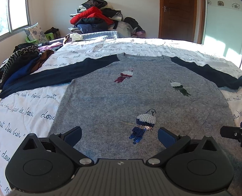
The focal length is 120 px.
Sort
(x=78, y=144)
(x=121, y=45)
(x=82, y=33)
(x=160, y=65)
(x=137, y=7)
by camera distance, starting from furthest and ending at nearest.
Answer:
(x=137, y=7), (x=82, y=33), (x=121, y=45), (x=160, y=65), (x=78, y=144)

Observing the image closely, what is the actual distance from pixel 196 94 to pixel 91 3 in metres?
2.105

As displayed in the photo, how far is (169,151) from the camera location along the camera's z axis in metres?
0.069

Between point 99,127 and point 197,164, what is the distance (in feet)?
0.558

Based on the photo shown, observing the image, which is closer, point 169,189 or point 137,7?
point 169,189

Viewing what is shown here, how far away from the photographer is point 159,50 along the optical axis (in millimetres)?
506

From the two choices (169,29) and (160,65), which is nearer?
(160,65)

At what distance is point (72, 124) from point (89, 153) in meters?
0.070

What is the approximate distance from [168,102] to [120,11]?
2.376m

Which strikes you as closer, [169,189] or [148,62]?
[169,189]

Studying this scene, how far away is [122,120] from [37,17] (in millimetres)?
3008

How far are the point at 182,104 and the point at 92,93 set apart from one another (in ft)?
0.677

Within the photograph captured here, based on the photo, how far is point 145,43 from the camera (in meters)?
0.595

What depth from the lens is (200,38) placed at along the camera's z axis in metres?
1.197

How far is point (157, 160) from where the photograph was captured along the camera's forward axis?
0.060 m

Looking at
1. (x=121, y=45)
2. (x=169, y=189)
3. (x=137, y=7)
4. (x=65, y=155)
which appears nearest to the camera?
(x=169, y=189)

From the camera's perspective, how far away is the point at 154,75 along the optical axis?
0.318 metres

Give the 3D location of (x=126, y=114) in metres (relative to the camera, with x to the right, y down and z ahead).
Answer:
(0.010, 0.032, 0.217)

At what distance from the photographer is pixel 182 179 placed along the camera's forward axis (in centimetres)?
4.0

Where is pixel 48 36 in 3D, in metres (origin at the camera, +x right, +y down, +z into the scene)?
(-1.491, -1.287, 1.837)

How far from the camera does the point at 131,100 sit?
24.3 cm

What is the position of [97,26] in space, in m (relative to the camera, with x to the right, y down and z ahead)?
(-0.362, -1.092, 1.521)

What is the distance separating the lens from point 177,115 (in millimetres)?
206
